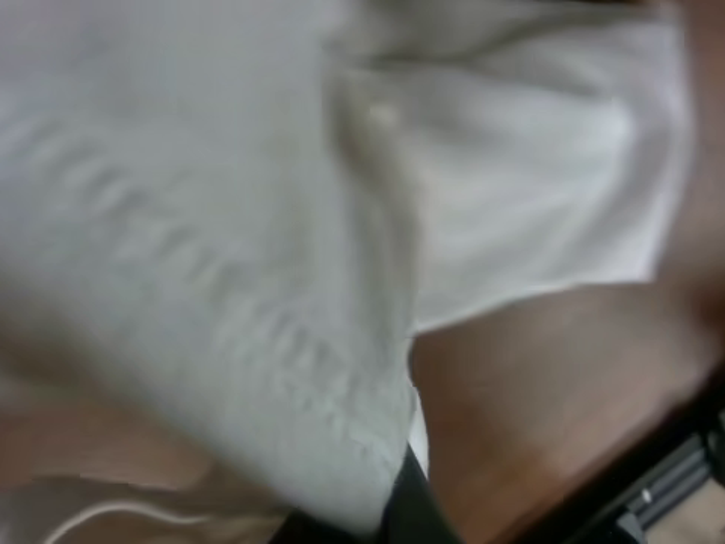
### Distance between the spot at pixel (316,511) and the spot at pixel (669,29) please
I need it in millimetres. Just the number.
345

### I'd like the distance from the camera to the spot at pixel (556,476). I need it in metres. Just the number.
0.373

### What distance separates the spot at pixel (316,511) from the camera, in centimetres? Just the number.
6.2

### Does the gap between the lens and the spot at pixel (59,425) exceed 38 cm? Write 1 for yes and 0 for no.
0

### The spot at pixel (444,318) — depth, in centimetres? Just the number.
30.1

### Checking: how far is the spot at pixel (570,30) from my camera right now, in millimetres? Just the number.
271

